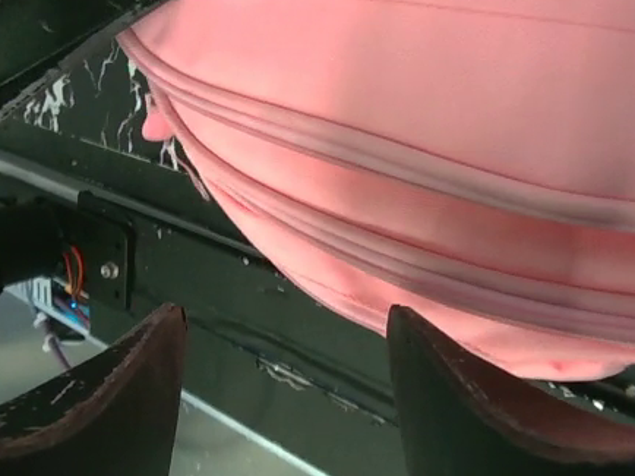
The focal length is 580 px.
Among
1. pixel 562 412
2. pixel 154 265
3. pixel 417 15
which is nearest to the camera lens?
pixel 562 412

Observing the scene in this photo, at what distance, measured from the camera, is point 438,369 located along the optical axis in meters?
0.103

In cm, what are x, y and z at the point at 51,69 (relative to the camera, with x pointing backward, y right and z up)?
(-16.5, -7.8, 4.9)

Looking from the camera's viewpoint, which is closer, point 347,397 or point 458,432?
point 458,432

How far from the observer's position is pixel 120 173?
427mm

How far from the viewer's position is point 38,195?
0.477 meters

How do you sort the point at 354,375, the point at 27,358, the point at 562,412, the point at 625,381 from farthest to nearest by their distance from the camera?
1. the point at 27,358
2. the point at 354,375
3. the point at 625,381
4. the point at 562,412

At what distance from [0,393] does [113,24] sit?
22.41 inches

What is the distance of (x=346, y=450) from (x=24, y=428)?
0.993 ft

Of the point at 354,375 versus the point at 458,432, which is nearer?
the point at 458,432

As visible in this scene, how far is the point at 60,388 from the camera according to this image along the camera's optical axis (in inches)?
3.67

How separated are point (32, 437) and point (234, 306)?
1.026ft

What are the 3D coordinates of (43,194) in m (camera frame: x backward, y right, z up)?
(-0.477, -0.234, 0.037)

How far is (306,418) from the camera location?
36.6cm

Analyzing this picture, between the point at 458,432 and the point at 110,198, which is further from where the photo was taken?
the point at 110,198

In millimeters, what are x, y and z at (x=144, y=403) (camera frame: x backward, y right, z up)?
(-107, -33, -31)

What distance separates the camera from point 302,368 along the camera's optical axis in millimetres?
361

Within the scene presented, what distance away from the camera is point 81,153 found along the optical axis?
17.58 inches

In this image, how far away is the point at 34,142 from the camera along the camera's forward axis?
480 millimetres

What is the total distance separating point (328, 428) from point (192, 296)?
0.430 feet

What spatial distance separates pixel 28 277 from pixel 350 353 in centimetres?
27.2

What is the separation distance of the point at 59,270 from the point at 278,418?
22.6 centimetres

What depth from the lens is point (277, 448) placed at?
387 millimetres
